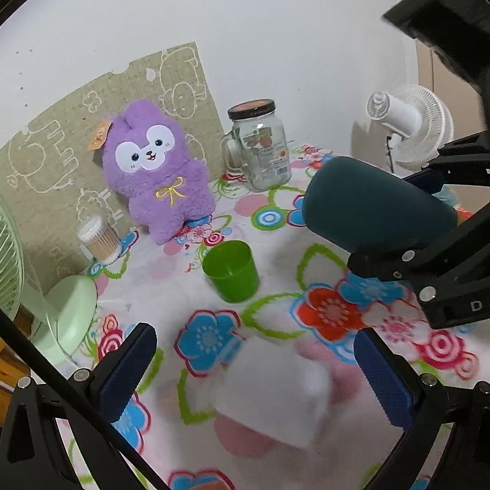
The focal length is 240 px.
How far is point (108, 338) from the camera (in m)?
0.25
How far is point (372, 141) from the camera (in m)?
0.74
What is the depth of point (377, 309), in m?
0.21
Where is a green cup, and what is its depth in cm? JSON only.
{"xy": [228, 265], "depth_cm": 26.2}
